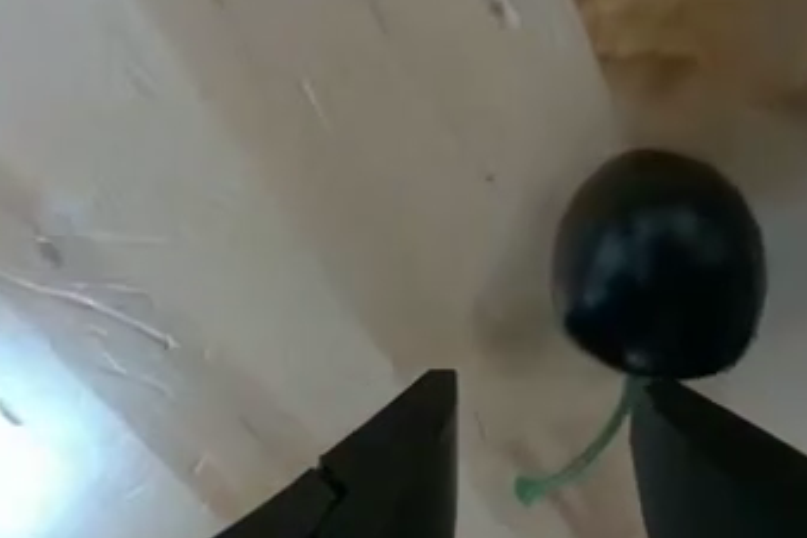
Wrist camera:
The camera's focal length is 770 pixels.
1. pointing line of jaws within 10 mm of the thin green stem at column 584, row 460
(yes/no)
no
2. What's the left-right separation from the fingertips to the dark round fruit at column 660, row 263?
15 mm right
3. In the wrist-mounted camera's picture, how far above or below the tool's aim does the dark round fruit at column 660, row 263 appear?
20 mm up
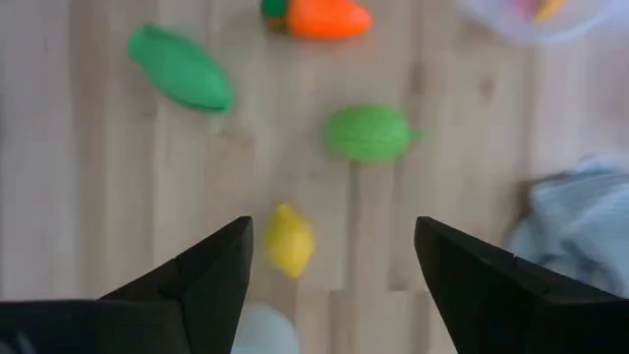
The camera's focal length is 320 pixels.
4. What's the left-right separation from the fingertips to the lemon at column 290, row 241?
32 mm left
5. In the wrist-mounted camera's picture, how far above or below the tool's aim does the lemon at column 290, row 241 appear?
99 mm down
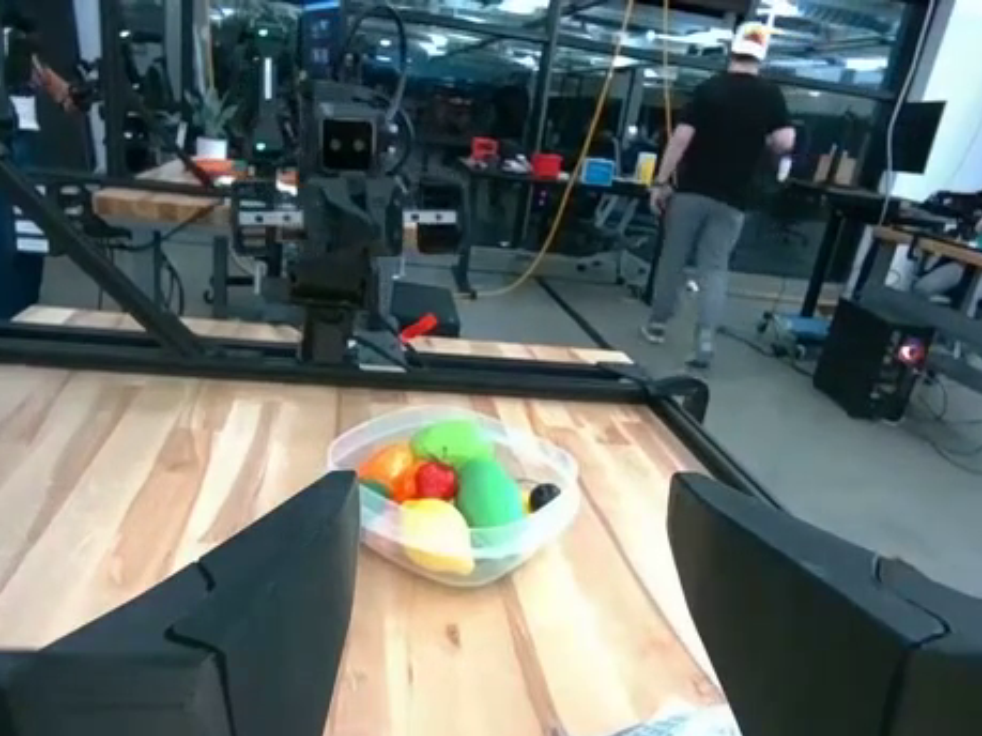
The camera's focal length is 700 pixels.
6. What's the left-right separation from the fingertips to the tupperware at column 454, row 503?
22 mm left
7. In the wrist-mounted camera's picture, how far above or below the tool's aim does the tupperware at column 454, row 503 appear?
191 mm down
